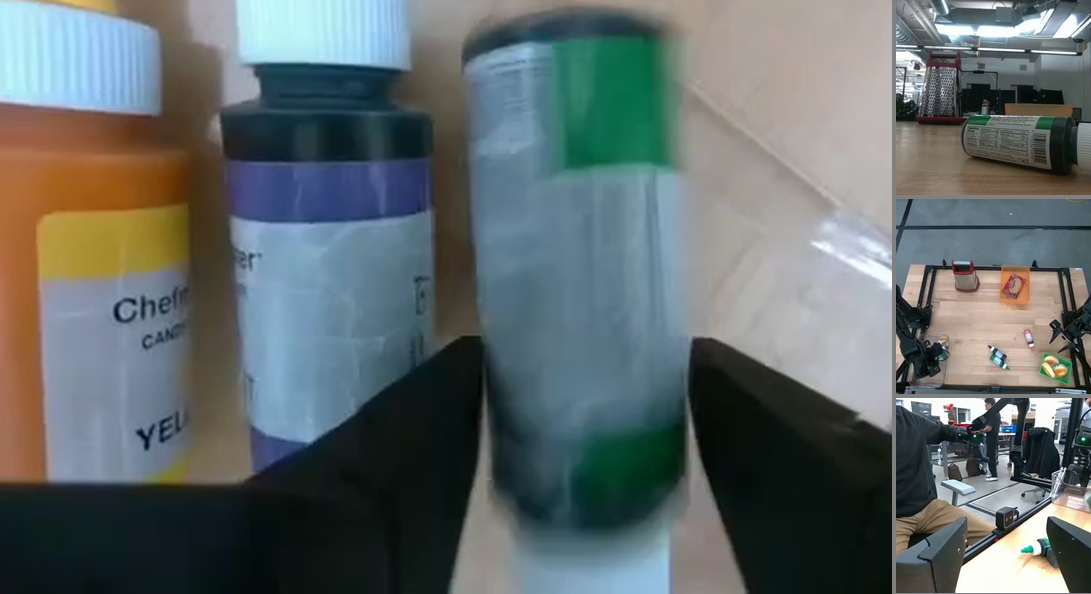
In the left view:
The gripper is lined up with the green-labelled bottle at (x=568, y=253) once it moves 0.004m left and 0.027m up.
The gripper is lined up with the purple bottle at (x=325, y=235) once it moves 0.041m left and 0.027m up.
